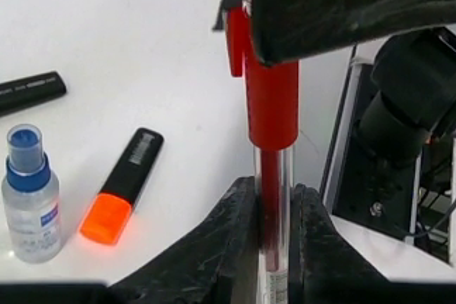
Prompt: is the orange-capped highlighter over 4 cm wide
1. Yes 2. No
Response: 2. No

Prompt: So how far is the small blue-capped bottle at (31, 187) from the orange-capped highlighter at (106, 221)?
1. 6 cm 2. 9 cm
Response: 2. 9 cm

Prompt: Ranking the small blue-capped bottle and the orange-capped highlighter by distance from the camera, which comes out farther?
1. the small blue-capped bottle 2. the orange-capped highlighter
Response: 2. the orange-capped highlighter

